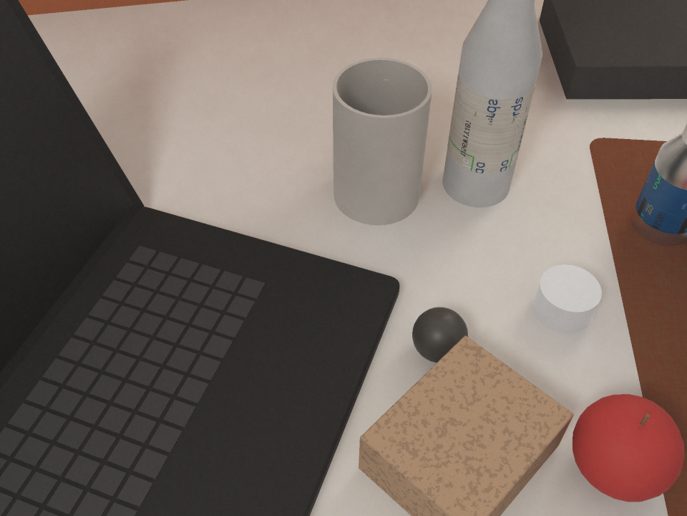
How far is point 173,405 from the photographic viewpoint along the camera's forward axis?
0.487 metres

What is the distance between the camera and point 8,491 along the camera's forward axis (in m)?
0.449

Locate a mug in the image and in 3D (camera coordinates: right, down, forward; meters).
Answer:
[379, 142], at (0.027, -0.087, 0.547)

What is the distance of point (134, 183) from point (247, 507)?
32.7 centimetres

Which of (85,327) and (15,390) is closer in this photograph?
(15,390)

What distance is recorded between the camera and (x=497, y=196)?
0.625 meters

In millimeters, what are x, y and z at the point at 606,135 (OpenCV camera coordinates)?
(253, -118, 694)

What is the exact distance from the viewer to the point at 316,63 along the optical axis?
0.769 meters

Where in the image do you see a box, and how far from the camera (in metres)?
[463, 437], 0.438 metres

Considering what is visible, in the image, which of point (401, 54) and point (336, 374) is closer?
point (336, 374)

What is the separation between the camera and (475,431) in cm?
44.1

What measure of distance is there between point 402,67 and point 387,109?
46mm

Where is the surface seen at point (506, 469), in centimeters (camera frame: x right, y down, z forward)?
(9.6, 12.4, 42.5)

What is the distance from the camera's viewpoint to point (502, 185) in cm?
61.6

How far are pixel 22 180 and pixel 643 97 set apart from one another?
0.583 m

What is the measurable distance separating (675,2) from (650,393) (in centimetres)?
47.9

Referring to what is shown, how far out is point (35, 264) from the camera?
0.516m

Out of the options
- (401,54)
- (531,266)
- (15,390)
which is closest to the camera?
(15,390)

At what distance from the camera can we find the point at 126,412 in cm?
48.4
